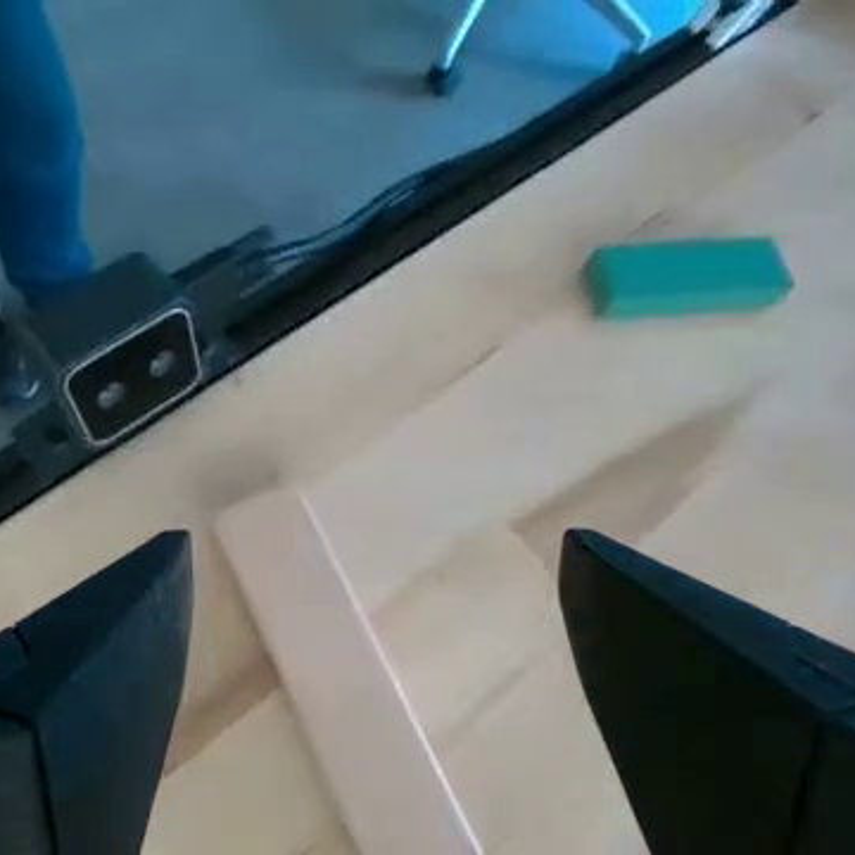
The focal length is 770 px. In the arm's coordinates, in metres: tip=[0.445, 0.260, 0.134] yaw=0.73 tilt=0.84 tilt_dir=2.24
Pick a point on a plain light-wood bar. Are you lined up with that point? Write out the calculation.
Plain light-wood bar: at (345, 666)
Spot straight below the gripper: (321, 692)
Offset right in the image ≈ 0.007 m
Offset up in the image ≈ 0.007 m
Image right, in the arm's axes = (cos(yaw), sin(yaw)) = (cos(0.73), sin(0.73)) = (0.745, 0.667)
Image up, in the arm's axes = (-sin(yaw), cos(yaw)) = (-0.667, 0.745)
Move = offset right · image right + offset up · image up = 0.007 · (0.745, 0.667) + 0.007 · (-0.667, 0.745) = (0.001, 0.010) m
Goal = tip + move = (0.445, 0.260) + (0.001, 0.010) = (0.446, 0.270) m
Distance to move = √(0.001² + 0.010²) = 0.010 m
Lined up (within 0.02 m)? 0.010 < 0.02, so yes
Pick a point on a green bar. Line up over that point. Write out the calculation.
Green bar: at (687, 276)
Spot straight below the gripper: (321, 692)
Offset right in the image ≈ 0.138 m
Offset up in the image ≈ 0.149 m
Image right, in the arm's axes = (cos(yaw), sin(yaw)) = (cos(0.73), sin(0.73)) = (0.745, 0.667)
Image up, in the arm's axes = (-sin(yaw), cos(yaw)) = (-0.667, 0.745)
Move = offset right · image right + offset up · image up = 0.138 · (0.745, 0.667) + 0.149 · (-0.667, 0.745) = (0.003, 0.203) m
Goal = tip + move = (0.445, 0.260) + (0.003, 0.203) = (0.448, 0.463) m
Distance to move = √(0.003² + 0.203²) = 0.203 m
Lined up before the move (within 0.02 m)? 0.203 ≥ 0.02, so no
